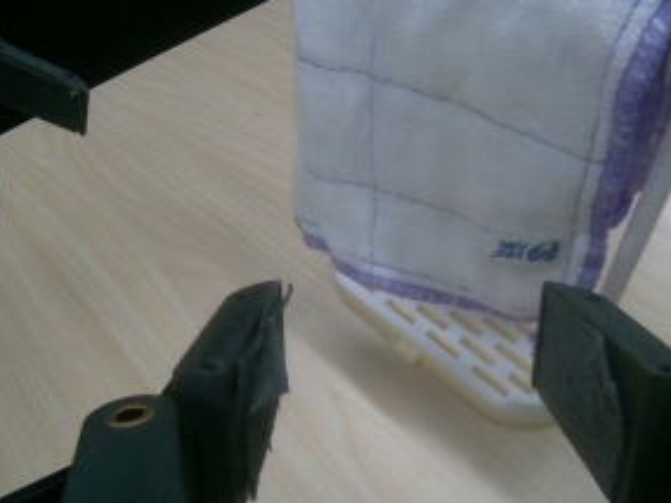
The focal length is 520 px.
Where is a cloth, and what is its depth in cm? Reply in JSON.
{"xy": [487, 107], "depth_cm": 15.9}
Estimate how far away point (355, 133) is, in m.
0.20
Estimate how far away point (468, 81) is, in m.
0.16
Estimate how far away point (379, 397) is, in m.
0.27
